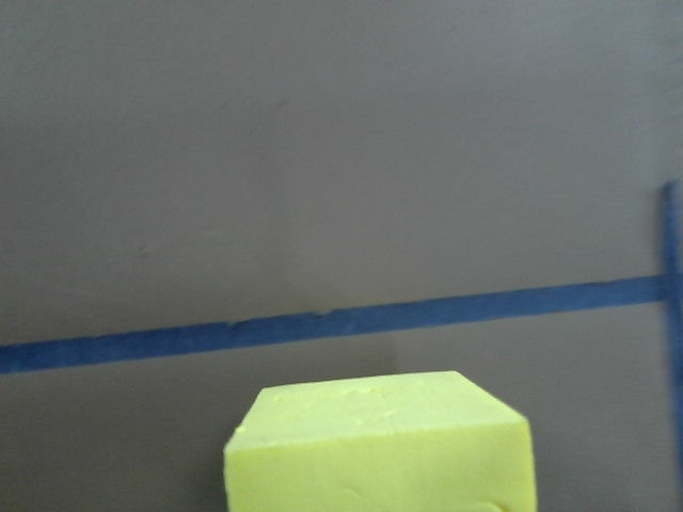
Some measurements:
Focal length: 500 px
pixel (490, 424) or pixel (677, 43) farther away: Pixel (677, 43)
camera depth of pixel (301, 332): 7.0 in
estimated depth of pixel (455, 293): 7.2 in
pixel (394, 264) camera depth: 7.2 in
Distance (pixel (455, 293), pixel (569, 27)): 4.4 in
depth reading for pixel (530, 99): 7.4 in
